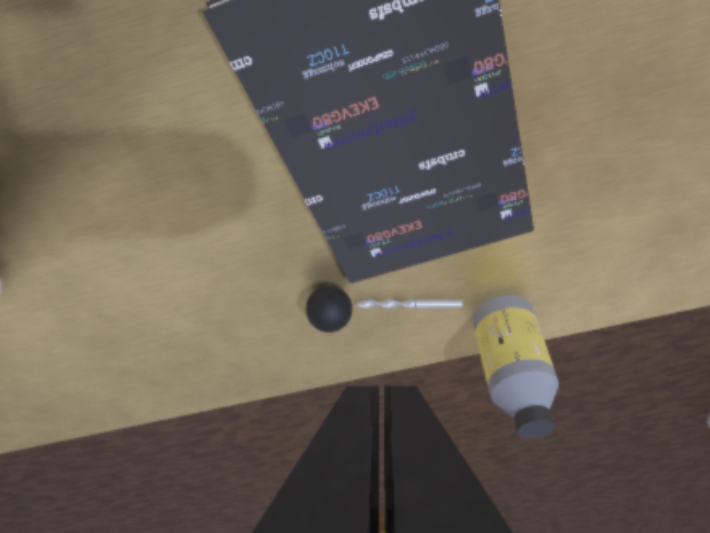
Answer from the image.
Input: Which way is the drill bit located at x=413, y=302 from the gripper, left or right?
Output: right
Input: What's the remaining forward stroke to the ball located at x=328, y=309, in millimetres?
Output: 275 mm
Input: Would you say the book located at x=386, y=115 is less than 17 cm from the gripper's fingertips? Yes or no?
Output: no
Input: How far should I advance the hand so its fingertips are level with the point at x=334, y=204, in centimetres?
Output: 27.3 cm
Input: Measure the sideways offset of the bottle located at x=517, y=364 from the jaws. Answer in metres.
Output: 0.111 m to the right
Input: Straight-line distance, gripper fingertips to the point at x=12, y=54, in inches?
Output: 12.8 in
